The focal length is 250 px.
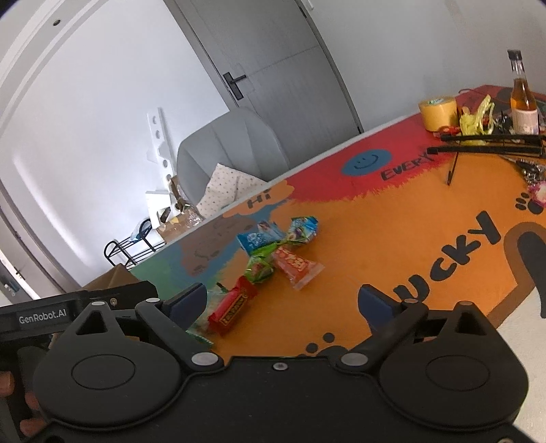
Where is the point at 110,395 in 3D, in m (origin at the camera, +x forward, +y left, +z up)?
(0.036, 0.036, -0.036)

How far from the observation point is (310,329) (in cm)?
22.4

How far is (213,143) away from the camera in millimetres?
1065

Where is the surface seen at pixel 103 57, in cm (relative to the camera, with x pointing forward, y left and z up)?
(130.1, 138.9, 132.0)

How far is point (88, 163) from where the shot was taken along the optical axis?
1.683 metres

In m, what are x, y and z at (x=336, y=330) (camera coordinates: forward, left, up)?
(0.210, -0.050, -0.093)

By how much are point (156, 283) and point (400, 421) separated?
495 mm

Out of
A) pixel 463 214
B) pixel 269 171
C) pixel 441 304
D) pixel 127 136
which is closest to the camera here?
pixel 441 304

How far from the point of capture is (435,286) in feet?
0.623

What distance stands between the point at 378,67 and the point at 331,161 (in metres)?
1.034

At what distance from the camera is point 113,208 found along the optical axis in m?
1.921

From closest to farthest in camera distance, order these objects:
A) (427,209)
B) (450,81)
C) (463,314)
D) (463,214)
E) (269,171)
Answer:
(463,314) < (463,214) < (427,209) < (450,81) < (269,171)

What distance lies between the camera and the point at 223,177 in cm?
104.5

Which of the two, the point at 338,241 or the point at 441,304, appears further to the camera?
the point at 338,241

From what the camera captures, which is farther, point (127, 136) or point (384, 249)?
point (127, 136)

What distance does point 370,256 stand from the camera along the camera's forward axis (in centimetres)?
25.8

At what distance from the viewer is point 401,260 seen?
0.761 ft

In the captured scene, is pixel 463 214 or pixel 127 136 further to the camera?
pixel 127 136

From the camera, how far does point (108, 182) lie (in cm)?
180.0

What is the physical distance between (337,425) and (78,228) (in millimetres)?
2775

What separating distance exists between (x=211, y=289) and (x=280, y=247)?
12.6 centimetres

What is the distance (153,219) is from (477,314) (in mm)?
1953

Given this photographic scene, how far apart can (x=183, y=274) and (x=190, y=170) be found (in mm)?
737
